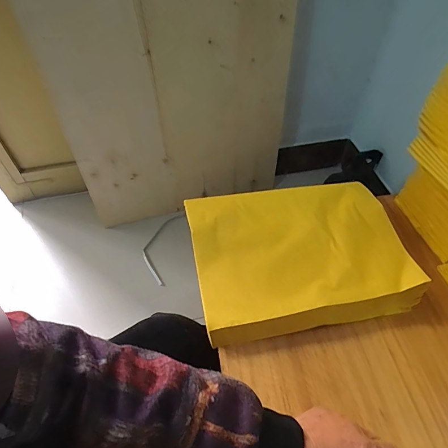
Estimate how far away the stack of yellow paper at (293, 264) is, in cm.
50.6
